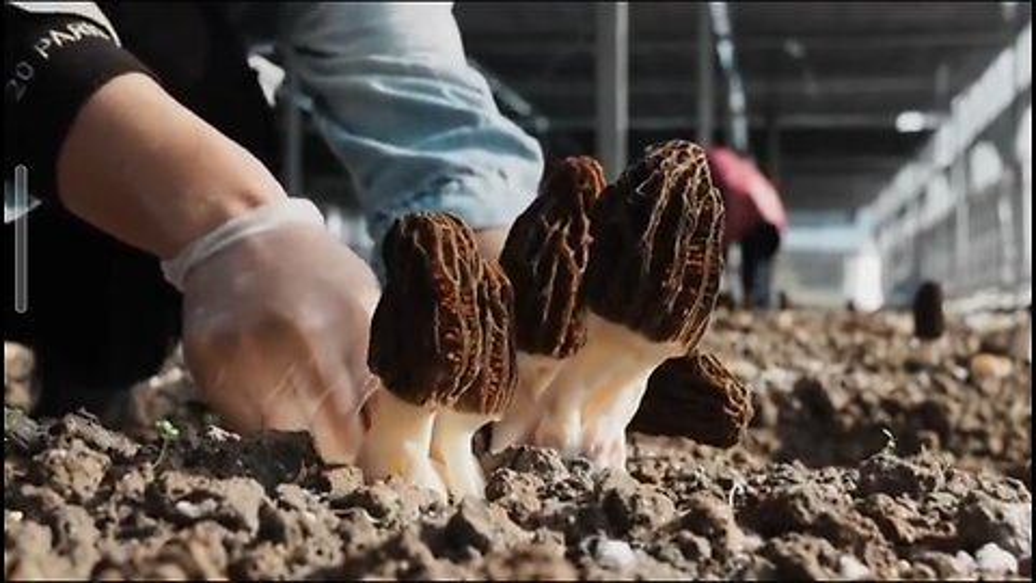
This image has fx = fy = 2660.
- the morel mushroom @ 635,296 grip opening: 0.045 m.
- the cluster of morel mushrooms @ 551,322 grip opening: 0.110 m.
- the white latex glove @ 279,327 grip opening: 0.099 m.
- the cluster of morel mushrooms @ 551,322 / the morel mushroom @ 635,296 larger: The cluster of morel mushrooms.
